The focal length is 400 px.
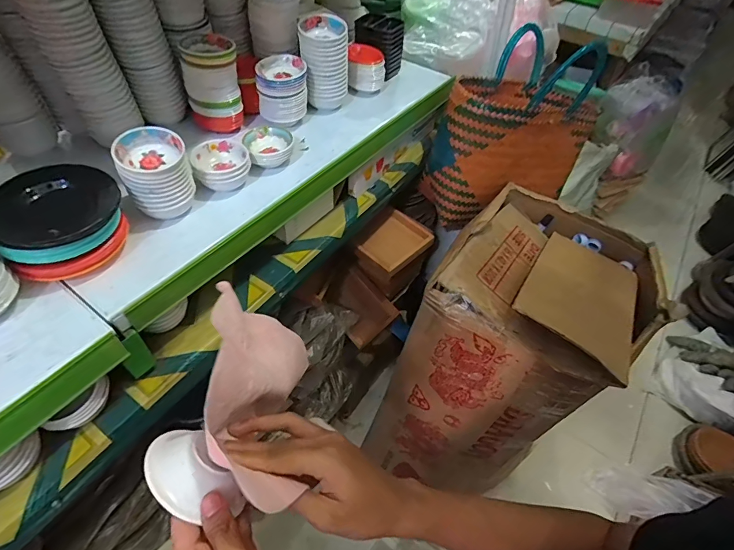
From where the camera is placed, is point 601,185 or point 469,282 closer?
point 469,282

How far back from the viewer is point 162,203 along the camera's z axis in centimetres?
57.6

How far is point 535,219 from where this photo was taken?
37.93 inches

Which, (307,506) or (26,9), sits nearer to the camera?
(307,506)

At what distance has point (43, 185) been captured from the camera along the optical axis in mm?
502

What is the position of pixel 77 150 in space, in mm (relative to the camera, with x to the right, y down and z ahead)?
(-541, -233, 756)

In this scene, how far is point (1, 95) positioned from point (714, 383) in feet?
6.533

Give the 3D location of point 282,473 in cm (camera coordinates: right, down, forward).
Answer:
(-6.4, 15.2, 30.9)

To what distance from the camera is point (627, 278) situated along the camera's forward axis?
86.6 cm

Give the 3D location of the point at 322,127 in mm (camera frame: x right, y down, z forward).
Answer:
(-89, -294, 806)

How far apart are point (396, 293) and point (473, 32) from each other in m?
0.710

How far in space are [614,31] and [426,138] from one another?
58.62 inches

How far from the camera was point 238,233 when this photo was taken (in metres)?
0.622

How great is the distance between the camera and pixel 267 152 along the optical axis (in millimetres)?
705

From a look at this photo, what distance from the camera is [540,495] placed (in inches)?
52.97

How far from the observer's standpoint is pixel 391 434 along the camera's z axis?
1.076 m

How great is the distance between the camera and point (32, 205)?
1.617 ft

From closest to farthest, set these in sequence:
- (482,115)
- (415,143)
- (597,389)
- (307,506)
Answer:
(307,506), (597,389), (482,115), (415,143)

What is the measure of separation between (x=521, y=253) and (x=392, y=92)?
0.450 m

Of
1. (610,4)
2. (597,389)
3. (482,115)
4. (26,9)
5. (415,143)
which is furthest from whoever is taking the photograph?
(610,4)

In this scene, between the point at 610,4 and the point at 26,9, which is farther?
the point at 610,4

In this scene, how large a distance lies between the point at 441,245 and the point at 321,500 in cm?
97.3

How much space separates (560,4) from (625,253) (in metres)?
1.571
